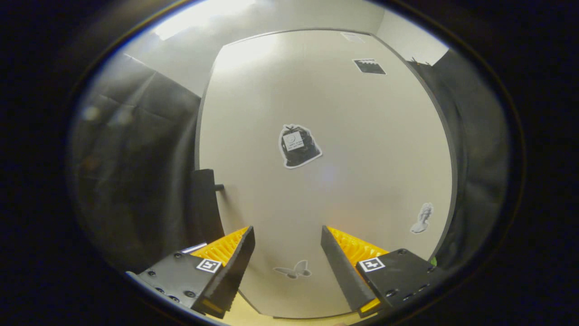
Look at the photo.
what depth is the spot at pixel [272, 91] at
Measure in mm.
181 mm
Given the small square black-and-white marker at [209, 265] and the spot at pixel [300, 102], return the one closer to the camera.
the small square black-and-white marker at [209, 265]
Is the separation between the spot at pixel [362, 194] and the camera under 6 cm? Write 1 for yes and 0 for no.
0
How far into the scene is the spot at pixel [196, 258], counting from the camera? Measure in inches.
2.4 in
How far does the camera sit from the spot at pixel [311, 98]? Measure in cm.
16.6 cm
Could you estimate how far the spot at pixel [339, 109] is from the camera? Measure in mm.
156 mm
